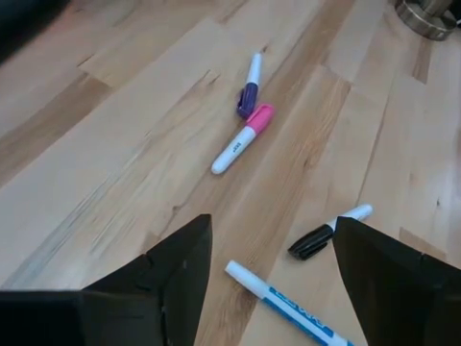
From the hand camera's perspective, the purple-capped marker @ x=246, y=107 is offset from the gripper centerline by 1.9 centimeters up.
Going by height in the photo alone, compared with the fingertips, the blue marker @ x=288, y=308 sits lower.
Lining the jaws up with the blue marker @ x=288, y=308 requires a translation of 1.6 centimeters to the right and 9.0 centimeters down.
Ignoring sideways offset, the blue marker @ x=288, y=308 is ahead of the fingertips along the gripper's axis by 5.8 centimeters.
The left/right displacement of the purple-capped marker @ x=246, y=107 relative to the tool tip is 1.1 centimeters to the left.
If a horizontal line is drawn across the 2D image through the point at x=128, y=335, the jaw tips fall above it.
